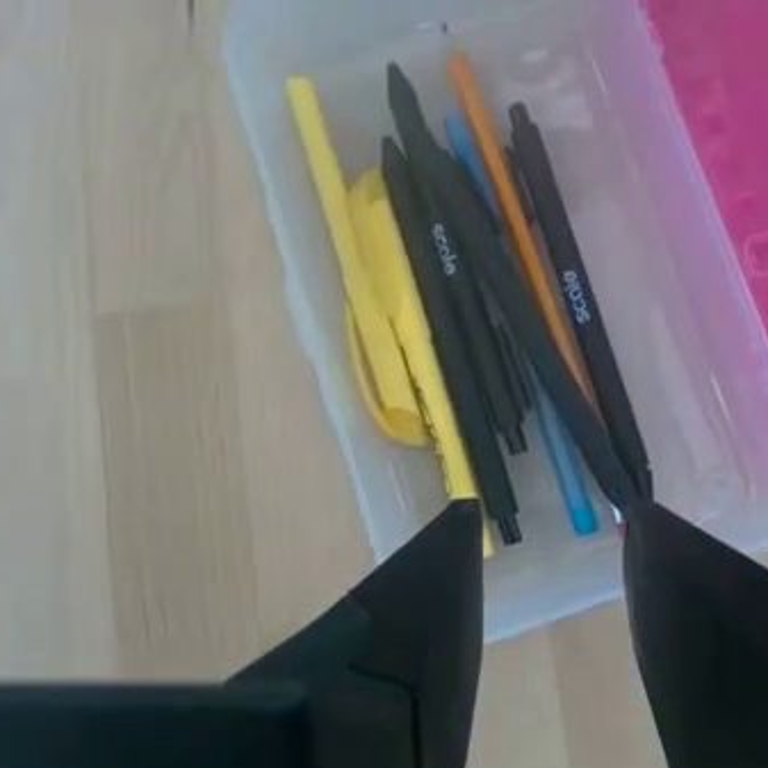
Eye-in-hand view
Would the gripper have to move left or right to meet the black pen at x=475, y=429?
left
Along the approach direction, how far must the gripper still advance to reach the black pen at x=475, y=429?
5.2 inches
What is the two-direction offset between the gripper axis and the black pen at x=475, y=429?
left 0.5 inches and down 1.4 inches
